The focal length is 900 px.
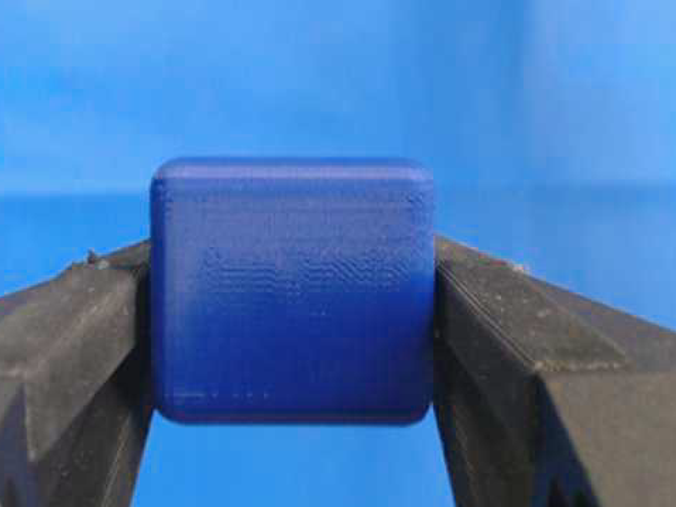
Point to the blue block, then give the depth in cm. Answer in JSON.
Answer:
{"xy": [294, 290], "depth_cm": 13.5}

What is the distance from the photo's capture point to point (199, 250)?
13.3 centimetres

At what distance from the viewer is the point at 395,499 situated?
36.5 centimetres

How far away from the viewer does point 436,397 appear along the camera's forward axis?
149 mm

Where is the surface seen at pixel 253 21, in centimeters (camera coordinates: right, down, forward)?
(-3.8, -10.5, 40.2)

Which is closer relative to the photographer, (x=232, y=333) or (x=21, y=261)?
(x=232, y=333)

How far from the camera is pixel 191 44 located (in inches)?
15.65

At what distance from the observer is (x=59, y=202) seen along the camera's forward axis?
0.38m

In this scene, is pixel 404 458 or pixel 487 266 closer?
pixel 487 266

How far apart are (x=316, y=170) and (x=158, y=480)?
0.26m

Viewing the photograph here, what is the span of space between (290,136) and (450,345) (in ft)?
0.87

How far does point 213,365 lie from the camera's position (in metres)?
0.13

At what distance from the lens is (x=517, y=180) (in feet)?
1.30

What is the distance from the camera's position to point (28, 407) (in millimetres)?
99

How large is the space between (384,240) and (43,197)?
0.28 metres

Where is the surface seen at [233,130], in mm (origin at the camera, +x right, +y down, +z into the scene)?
(-46, -54, 392)

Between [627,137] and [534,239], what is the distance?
0.06 m
